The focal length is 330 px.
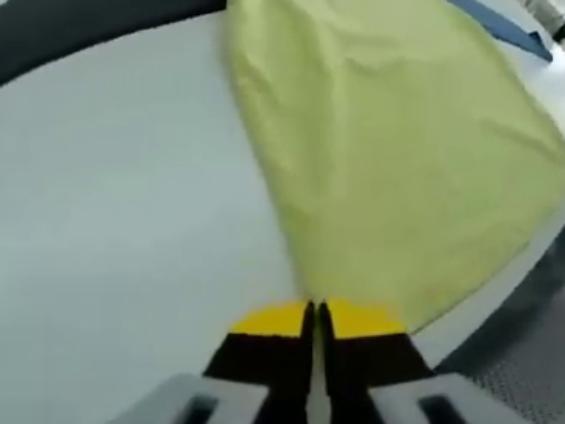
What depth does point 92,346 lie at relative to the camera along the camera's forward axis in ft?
0.344

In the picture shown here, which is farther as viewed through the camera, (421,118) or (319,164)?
(421,118)

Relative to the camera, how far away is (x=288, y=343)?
8.7 cm

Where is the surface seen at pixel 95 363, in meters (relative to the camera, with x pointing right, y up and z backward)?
(-0.075, -0.063, -0.103)

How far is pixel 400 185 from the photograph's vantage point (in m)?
0.174

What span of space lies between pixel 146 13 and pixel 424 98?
0.214 metres

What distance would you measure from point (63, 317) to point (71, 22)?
7.42 inches

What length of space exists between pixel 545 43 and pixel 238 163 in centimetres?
77.4

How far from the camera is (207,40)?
7.22 inches

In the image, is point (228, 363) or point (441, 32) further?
point (441, 32)

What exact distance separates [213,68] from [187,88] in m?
0.023

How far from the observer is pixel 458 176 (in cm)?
19.1

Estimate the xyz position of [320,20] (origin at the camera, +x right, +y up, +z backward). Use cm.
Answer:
(2.7, 14.4, -21.2)

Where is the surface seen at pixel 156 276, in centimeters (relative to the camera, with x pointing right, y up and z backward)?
(-5.2, -2.7, -12.4)

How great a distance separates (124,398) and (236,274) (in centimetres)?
7.3

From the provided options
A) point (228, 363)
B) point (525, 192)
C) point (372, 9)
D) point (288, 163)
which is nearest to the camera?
point (228, 363)

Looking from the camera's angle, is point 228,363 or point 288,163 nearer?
point 228,363

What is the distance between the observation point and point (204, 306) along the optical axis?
125 millimetres

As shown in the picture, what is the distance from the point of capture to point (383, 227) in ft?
0.525

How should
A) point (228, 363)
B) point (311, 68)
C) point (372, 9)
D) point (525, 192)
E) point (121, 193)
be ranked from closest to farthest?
point (228, 363), point (121, 193), point (311, 68), point (525, 192), point (372, 9)

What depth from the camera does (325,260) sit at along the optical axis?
145mm

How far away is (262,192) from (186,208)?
0.037 m

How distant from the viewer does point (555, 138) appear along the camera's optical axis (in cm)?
26.7
